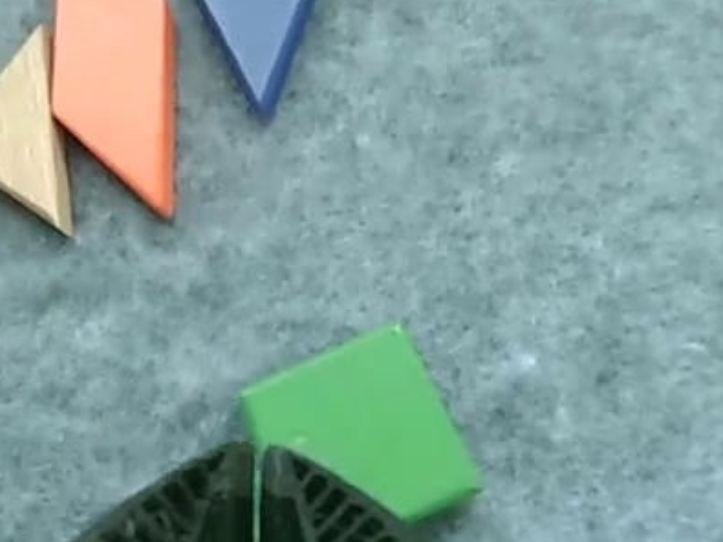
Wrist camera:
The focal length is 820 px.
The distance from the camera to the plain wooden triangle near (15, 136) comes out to 0.173 meters.
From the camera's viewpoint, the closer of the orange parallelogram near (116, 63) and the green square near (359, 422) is the green square.
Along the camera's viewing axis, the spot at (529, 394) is 0.163 meters out.
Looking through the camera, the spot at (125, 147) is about 0.171 meters away.
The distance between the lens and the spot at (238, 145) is 0.181 meters.
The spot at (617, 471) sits 0.159 meters from the camera.
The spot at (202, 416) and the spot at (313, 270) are 0.038 meters apart.
